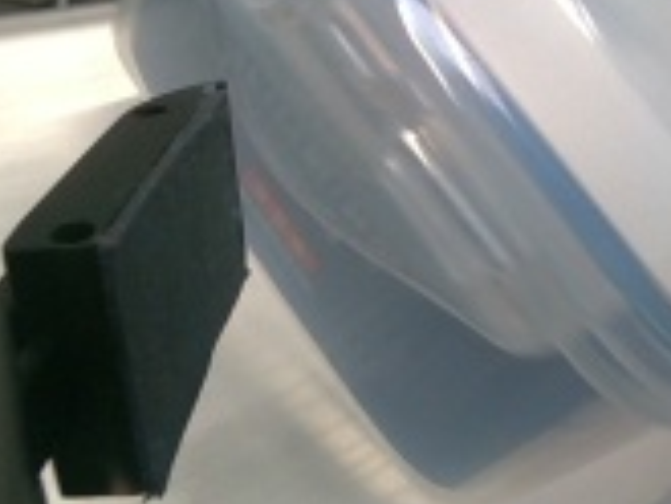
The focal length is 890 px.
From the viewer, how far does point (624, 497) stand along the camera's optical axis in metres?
0.38

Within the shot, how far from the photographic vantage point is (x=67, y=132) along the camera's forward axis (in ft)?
1.44

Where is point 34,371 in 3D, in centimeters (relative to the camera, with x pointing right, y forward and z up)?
(-2.5, 8.0, -1.0)

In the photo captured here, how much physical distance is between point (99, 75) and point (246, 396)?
20.2 centimetres

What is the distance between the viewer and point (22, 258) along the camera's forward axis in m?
0.08

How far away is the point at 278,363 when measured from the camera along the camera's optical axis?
37.8 cm

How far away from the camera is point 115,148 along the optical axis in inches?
3.85

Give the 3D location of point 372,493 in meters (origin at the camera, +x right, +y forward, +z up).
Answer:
(0.015, 0.354, -0.094)

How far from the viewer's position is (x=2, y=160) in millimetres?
418

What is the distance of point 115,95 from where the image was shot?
46.4 centimetres

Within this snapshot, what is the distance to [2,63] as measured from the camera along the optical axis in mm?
457

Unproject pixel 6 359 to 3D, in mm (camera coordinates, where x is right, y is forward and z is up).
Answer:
(-25, 72, -8)

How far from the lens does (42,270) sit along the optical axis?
79mm
